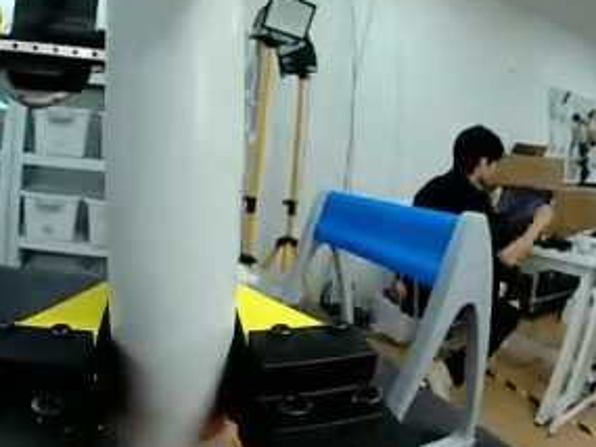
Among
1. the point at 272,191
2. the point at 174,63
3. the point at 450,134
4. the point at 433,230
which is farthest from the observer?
the point at 450,134

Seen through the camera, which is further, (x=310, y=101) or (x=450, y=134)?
(x=450, y=134)

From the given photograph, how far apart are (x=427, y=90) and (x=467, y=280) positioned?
312.4 centimetres

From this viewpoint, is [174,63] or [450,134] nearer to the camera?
[174,63]

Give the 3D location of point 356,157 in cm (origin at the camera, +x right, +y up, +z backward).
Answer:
(40.7, 43.4, -300.3)

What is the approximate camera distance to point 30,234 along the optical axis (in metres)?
1.842

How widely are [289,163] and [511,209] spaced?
1397 mm

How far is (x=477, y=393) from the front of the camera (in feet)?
1.395

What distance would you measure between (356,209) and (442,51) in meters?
3.178

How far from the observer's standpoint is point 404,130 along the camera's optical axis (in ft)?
10.327

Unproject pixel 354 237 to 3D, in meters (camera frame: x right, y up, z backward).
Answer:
(0.068, -0.018, -0.532)

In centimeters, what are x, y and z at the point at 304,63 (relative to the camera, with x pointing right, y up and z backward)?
(5.4, 83.8, -224.9)

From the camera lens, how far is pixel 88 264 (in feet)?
7.274

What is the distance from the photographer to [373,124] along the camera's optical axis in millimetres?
3026

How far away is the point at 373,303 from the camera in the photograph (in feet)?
10.068

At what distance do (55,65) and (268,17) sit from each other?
1.804m

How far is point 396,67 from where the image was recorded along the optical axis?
3059 millimetres

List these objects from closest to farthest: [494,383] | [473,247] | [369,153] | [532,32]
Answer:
[473,247] < [494,383] < [369,153] < [532,32]

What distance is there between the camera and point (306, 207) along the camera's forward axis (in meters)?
2.897

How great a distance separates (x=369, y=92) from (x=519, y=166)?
57.88 inches

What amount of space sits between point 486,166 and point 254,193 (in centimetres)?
111.6

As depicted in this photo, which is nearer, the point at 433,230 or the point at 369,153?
the point at 433,230

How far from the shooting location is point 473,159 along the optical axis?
1.868m
